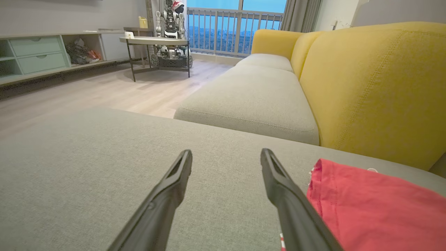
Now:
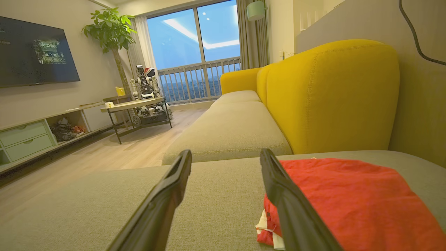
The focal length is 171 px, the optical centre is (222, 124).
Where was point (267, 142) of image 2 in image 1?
[297, 123]
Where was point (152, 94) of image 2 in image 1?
[175, 34]
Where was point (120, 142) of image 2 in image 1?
[134, 79]
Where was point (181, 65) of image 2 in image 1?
[214, 7]
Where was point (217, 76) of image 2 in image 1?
[250, 31]
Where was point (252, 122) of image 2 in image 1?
[281, 95]
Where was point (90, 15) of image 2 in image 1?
out of view
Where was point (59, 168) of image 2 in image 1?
[71, 91]
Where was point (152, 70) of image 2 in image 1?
[182, 6]
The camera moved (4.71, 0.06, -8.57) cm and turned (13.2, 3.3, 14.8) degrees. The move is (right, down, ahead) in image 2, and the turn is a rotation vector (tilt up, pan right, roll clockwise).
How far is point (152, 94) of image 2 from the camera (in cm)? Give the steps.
Match in image 1: (175, 34)
Lens distortion: small
Corrected for the turn = (175, 34) rotated by (-13.2, -3.3, -14.8) degrees = (153, 93)
Disparity in x = 153 − 152 = 1 px, too small to triangulate
Estimated depth ≈ 252.7 cm
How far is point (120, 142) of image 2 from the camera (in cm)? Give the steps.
Match in image 1: (134, 79)
Lens distortion: small
Corrected for the turn = (134, 79) rotated by (-13.2, -3.3, -14.8) degrees = (119, 143)
Disparity in x = 119 − 120 = -1 px, too small to triangulate
Estimated depth ≈ 194.6 cm
